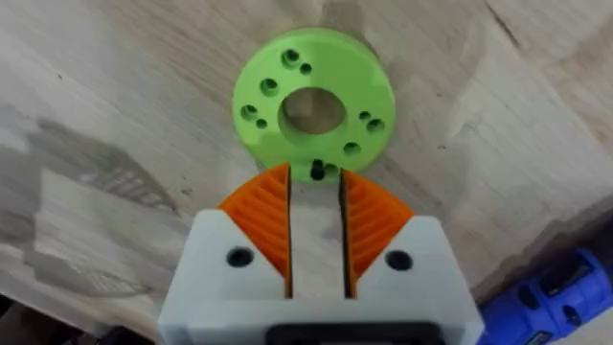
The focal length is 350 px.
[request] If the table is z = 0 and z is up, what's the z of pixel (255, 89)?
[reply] 1.9cm.
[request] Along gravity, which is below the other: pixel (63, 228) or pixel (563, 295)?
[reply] Pixel (63, 228).
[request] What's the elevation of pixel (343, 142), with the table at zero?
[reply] 1.8cm.
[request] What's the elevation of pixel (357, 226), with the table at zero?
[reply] 9.2cm.
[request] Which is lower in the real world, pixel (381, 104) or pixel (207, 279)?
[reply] Pixel (381, 104).
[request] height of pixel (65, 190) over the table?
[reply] 0.0cm.
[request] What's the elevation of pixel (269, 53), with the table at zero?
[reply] 1.9cm.
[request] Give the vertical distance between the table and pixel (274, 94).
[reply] 1.8cm.
